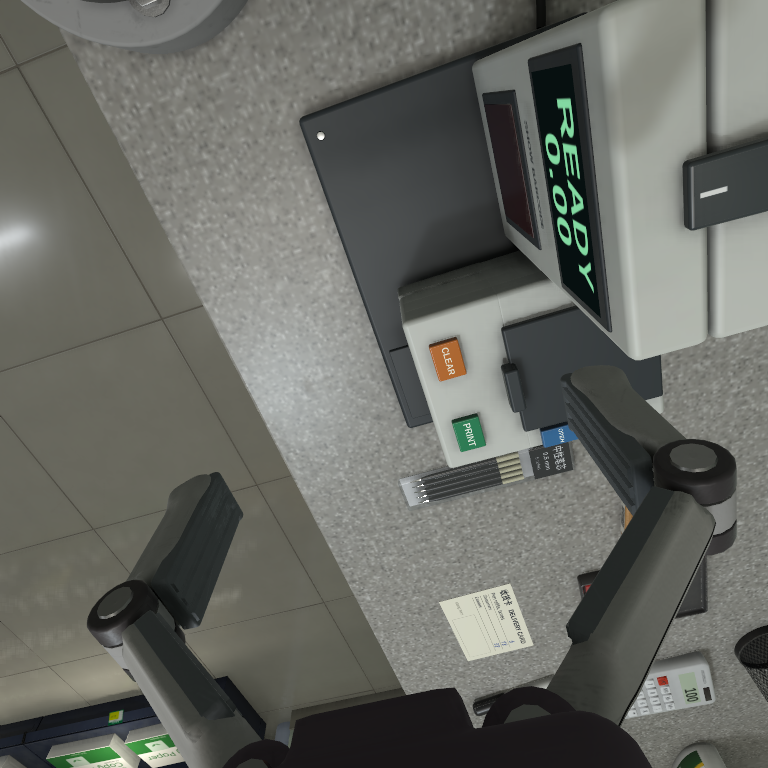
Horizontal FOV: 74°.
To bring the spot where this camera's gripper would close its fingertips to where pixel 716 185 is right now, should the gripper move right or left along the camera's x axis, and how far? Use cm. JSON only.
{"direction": "right", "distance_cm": 10.2}

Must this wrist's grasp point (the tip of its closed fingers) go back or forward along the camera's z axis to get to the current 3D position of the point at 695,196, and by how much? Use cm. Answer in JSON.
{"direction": "forward", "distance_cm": 3.1}

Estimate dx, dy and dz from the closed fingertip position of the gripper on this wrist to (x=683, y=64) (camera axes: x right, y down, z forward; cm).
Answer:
(8.6, -11.0, 1.9)

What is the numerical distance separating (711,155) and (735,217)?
0.02 metres

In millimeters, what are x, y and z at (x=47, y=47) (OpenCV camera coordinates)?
(-704, -704, 1056)

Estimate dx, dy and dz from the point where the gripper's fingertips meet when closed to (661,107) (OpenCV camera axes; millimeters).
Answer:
(82, -101, 24)

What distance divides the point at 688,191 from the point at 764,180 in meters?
0.02

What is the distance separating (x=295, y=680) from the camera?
84.63 inches

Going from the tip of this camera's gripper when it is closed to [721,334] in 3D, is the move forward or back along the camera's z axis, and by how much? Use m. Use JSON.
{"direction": "forward", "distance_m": 0.061}

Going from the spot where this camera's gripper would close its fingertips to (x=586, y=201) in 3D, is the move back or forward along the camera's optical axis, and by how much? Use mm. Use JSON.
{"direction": "forward", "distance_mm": 60}

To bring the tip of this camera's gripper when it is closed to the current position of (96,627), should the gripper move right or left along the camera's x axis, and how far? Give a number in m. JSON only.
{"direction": "left", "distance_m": 0.055}

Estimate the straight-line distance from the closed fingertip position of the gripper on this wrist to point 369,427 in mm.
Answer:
361

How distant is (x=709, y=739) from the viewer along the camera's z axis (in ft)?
2.56

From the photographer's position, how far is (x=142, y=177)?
37.6 cm

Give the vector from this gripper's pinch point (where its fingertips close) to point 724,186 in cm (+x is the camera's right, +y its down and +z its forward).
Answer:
(10.4, -7.9, 2.9)

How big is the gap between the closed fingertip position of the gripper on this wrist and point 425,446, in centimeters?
37.7

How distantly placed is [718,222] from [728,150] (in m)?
0.02

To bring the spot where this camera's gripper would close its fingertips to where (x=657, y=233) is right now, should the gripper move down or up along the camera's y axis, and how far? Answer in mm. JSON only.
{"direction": "up", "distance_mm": 68}

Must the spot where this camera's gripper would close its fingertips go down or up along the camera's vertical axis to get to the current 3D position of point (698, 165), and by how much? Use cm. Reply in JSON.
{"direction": "up", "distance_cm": 8.4}

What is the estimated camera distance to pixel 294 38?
337 mm
